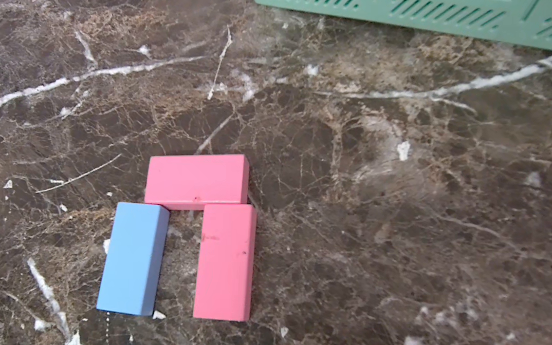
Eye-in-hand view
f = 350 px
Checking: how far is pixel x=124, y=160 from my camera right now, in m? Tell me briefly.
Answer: Pixel x=124, y=160 lies at roughly 0.235 m from the camera.
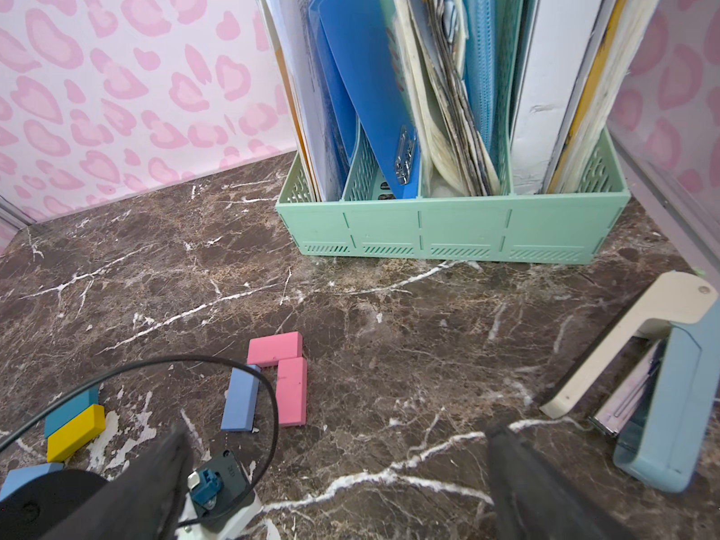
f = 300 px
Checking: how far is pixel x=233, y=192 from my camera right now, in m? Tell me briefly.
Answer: Pixel x=233, y=192 lies at roughly 0.532 m from the camera.
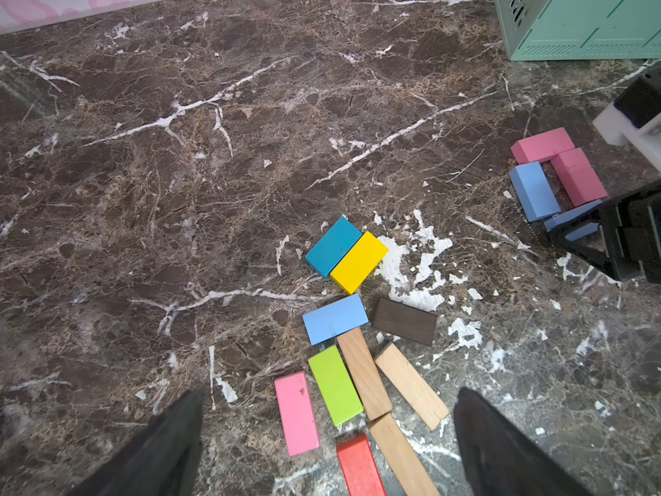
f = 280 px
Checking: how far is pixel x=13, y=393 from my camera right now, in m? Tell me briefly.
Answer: Pixel x=13, y=393 lies at roughly 0.269 m from the camera.
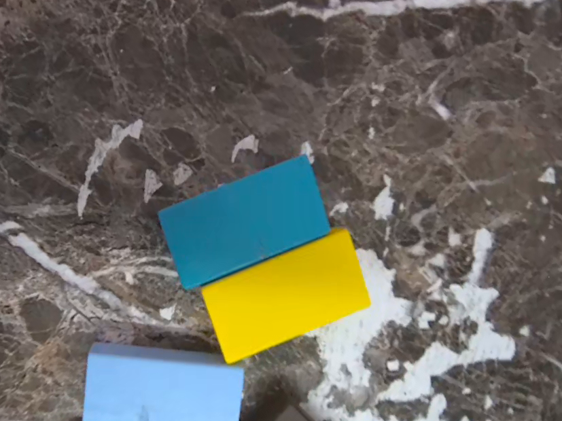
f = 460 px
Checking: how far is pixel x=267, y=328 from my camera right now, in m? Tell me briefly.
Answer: Pixel x=267, y=328 lies at roughly 0.175 m from the camera.
